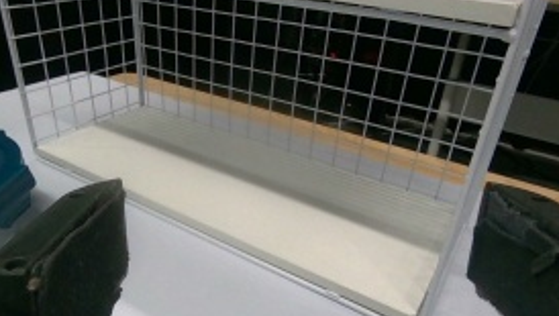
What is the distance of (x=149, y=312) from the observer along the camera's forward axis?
276 mm

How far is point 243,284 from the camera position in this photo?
307mm

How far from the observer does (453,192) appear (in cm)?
43.3

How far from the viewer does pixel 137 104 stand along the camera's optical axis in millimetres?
573

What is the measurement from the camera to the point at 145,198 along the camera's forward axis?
0.37 m

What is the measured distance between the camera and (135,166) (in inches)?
16.54

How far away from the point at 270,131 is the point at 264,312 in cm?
26.8

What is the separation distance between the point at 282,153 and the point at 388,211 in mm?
131

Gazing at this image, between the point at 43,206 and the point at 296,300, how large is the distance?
231 millimetres

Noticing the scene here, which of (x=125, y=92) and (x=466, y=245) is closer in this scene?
(x=466, y=245)

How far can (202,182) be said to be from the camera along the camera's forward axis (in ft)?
1.32

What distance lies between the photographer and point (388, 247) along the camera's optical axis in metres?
0.34

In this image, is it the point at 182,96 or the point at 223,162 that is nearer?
the point at 223,162

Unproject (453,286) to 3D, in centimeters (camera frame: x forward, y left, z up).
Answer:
(32.4, -12.7, -9.4)

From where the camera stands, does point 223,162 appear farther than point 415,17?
Yes

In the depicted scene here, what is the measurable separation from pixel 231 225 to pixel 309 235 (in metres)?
0.06

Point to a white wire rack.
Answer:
(282,94)

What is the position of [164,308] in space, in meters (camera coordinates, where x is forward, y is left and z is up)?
(0.281, 0.075, -0.099)
